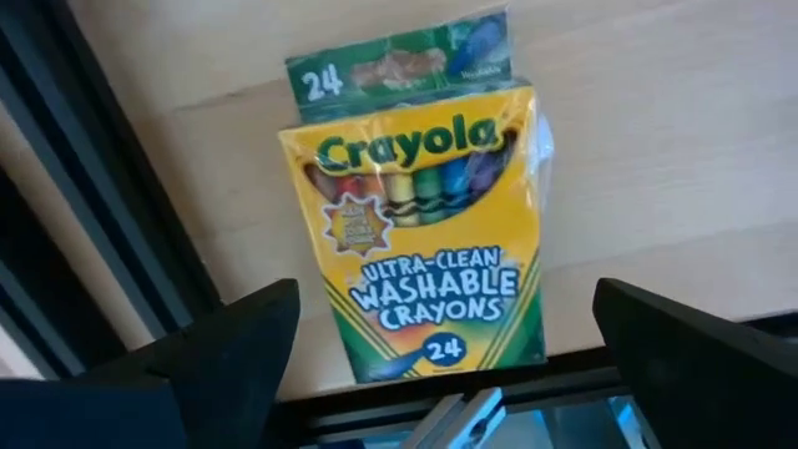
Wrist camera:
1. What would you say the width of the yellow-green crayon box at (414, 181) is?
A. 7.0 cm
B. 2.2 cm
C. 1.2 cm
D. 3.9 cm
A
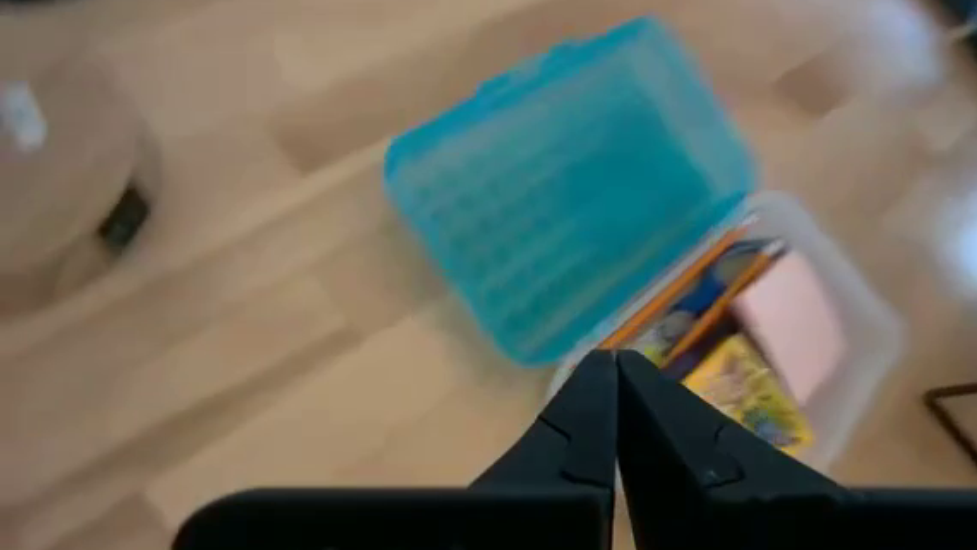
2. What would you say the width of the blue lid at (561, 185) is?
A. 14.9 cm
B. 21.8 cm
A
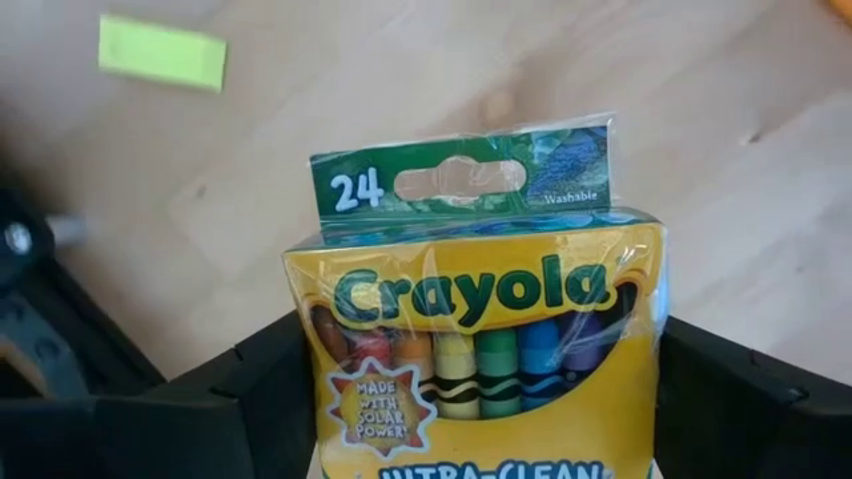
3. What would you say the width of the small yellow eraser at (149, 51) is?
2.2 cm
